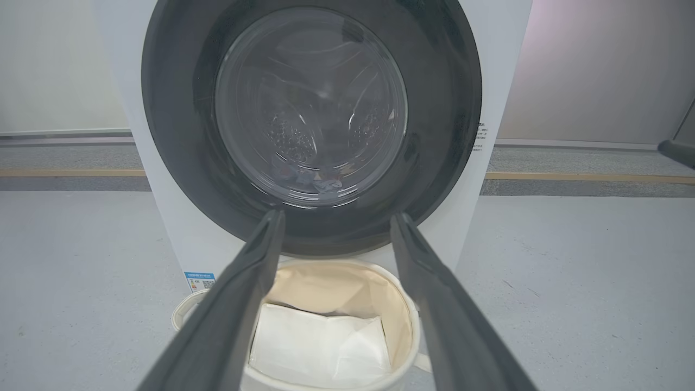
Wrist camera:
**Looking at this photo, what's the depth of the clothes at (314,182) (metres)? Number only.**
0.510

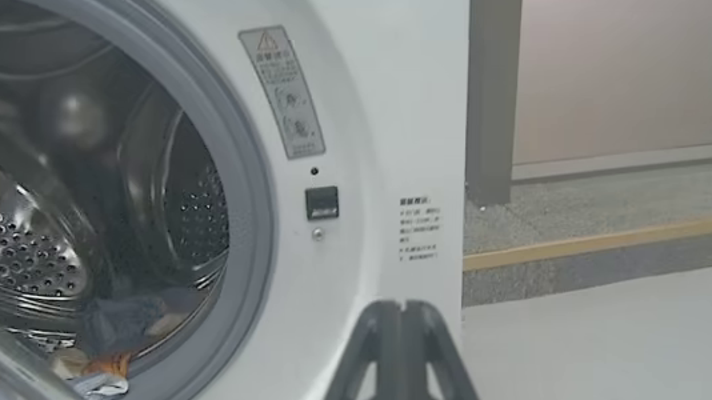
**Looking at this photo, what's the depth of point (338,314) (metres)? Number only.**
0.480

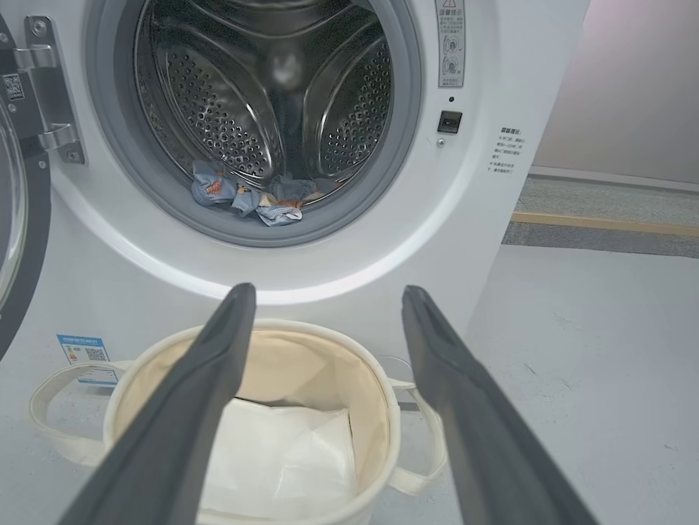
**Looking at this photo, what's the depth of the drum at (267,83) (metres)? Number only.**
0.677

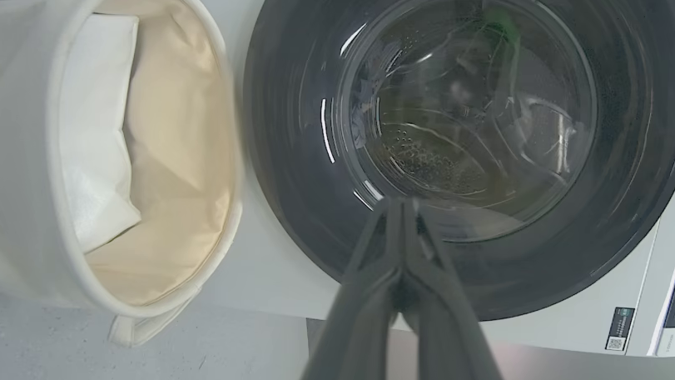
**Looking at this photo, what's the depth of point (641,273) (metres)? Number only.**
0.462

